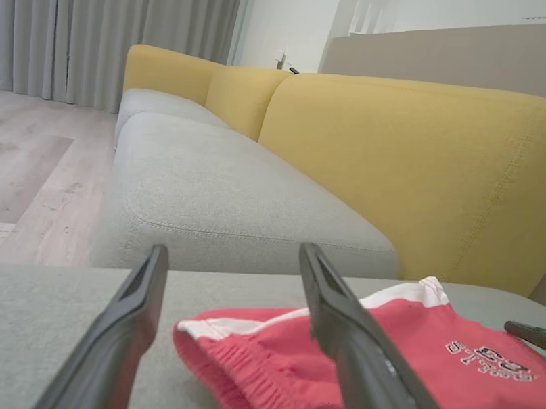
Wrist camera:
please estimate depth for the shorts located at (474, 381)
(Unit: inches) Approximately 8.3 inches.
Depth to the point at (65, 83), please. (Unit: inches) That's 114.9 inches.
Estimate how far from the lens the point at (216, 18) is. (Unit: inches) About 128.5 inches.
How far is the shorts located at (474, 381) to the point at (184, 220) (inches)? About 15.6 inches.
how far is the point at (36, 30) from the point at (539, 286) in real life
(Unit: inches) Straight line: 144.7 inches.
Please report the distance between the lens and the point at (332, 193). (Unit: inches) 39.4 inches.
